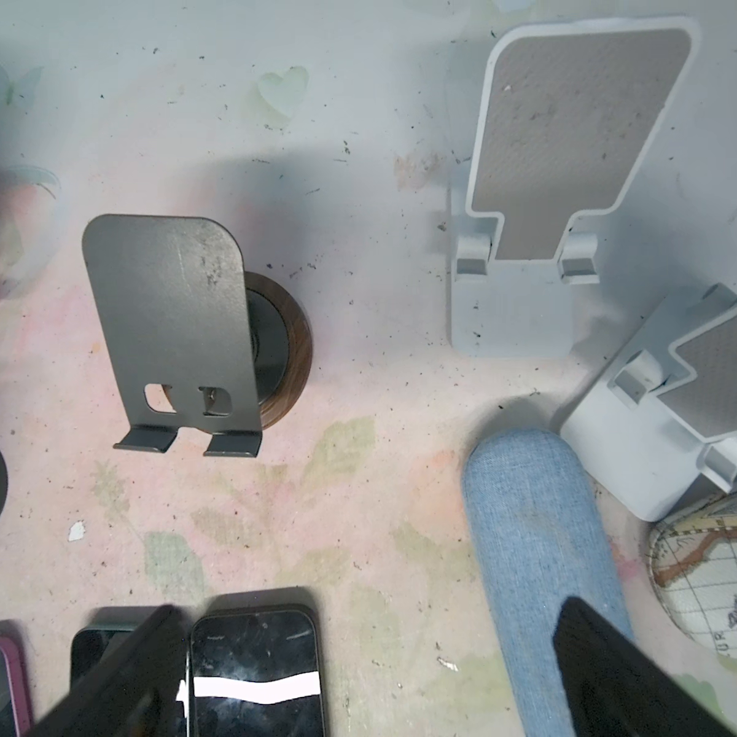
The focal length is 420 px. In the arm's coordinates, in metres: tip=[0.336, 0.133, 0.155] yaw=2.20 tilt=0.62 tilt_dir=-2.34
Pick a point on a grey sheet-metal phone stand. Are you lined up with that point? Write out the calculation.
Grey sheet-metal phone stand: pixel (200, 336)
Going straight down, the gripper lands at: (390, 518)
Gap right in the picture ≈ -0.077 m
Gap up in the picture ≈ 0.082 m
Picture right, in the arm's axes = (cos(yaw), sin(yaw)) = (cos(2.20), sin(2.20)) = (-0.589, 0.808)
Picture up, in the arm's axes = (-sin(yaw), cos(yaw)) = (-0.808, -0.589)
Move = gap right × picture right + gap up × picture up = -0.077 × (-0.589, 0.808) + 0.082 × (-0.808, -0.589) = (-0.021, -0.111) m
Target = tip + move = (0.336, 0.133) + (-0.021, -0.111) = (0.315, 0.022) m
Distance to move = √((-0.021)² + (-0.111)²) = 0.113 m
Lined up (within 0.02 m)? 0.113 ≥ 0.02, so no
